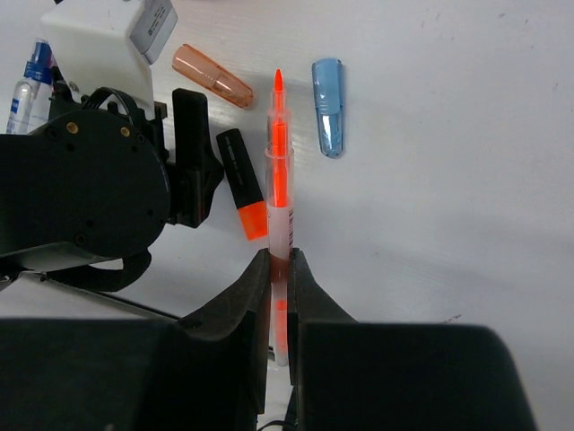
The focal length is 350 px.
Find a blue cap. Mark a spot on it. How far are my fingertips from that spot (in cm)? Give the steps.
Where the fingertips would meet: pixel (280, 258), depth ≈ 14.9 cm
Blue cap: pixel (327, 69), depth ≈ 30.5 cm
Forward = object depth - fingertip depth = 30.5 - 14.9 = 15.6 cm
Right of the fingertips ≈ 3.5 cm
Down from the fingertips ≈ -14.4 cm
Total distance = √(forward² + right² + down²) = √(15.6² + 3.5² + (-14.4)²) = 21.5 cm
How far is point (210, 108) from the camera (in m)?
0.339
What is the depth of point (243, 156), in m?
0.328
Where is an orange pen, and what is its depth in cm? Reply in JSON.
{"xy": [280, 150], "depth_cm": 11.3}
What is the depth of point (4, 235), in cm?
10.1
